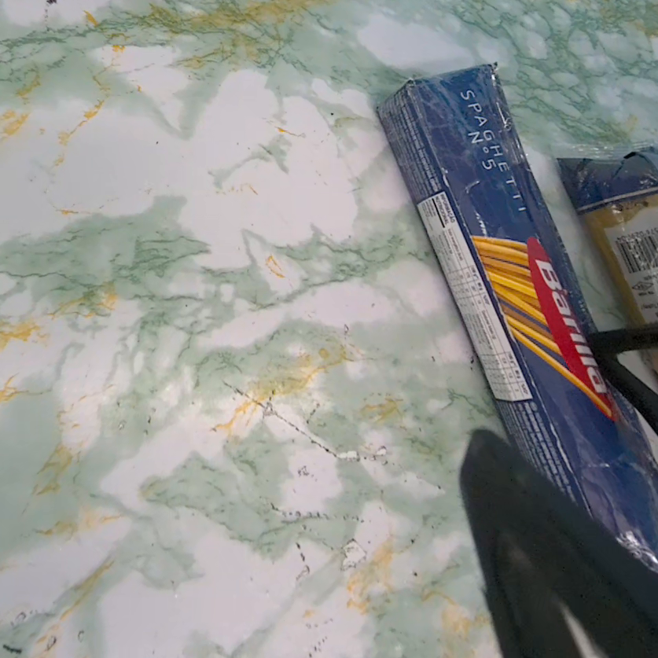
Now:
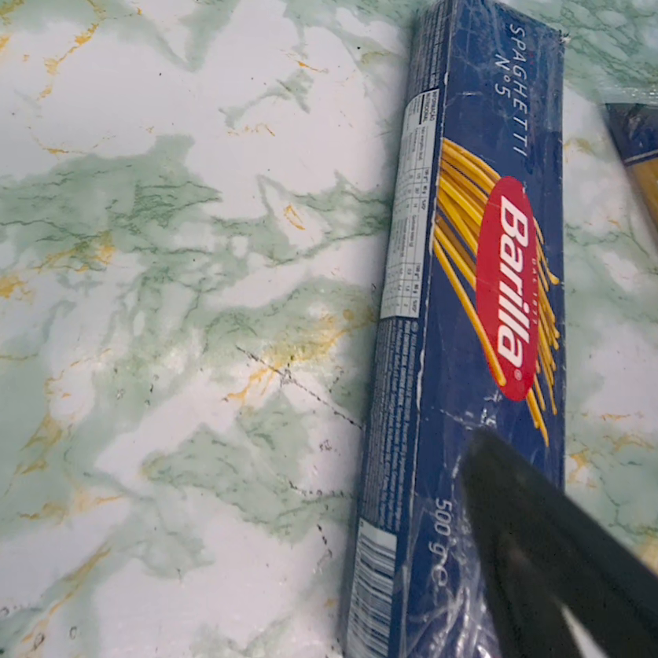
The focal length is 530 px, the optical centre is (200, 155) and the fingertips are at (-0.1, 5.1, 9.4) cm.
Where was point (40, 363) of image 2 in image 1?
[53, 397]
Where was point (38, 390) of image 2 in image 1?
[51, 421]
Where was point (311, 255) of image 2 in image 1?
[290, 300]
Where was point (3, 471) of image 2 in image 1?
[22, 492]
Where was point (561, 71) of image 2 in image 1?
[516, 130]
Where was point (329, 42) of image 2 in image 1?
[306, 110]
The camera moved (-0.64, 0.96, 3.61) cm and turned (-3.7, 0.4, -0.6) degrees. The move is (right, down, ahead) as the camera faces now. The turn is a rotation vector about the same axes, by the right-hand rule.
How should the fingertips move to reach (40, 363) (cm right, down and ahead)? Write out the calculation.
Match in image 1: (53, 397)
Lens distortion: small
Corrected for the turn = (53, 397) rotated by (3.7, -0.4, 0.6) degrees = (51, 356)
Parallax in x = 51 - 40 = 11 px
Pixels from centre = 51 - 200 = -149 px
Depth = (focal length × move right - pixels from centre × move ahead) / parallax = (530 × (-0.64) - (-149) × 3.61) / 11 = (-339.2 - (-537.89)) / 11 = 198.69 / 11 = 18.1 cm
Right of the camera ≈ -5.5 cm
Down from the camera ≈ 6.7 cm
Offset = (right, down, depth) - fingertips = (-5.5, 6.7, 18.1) - (-0.1, 5.1, 9.4) = (-5.4, 1.6, 8.7) cm
Would the fingertips close on that exact spot? no
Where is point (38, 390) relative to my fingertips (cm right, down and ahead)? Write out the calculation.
Match in image 1: (51, 421)
Lens distortion: small, but non-square pixels can throw off triangulation
Depth ≈ 18.7 cm
Right of the camera ≈ -5.8 cm
Down from the camera ≈ 7.8 cm
Offset = (right, down, depth) - fingertips = (-5.8, 7.8, 18.7) - (-0.1, 5.1, 9.4) = (-5.7, 2.7, 9.3) cm
Would the fingertips close on that exact spot? no
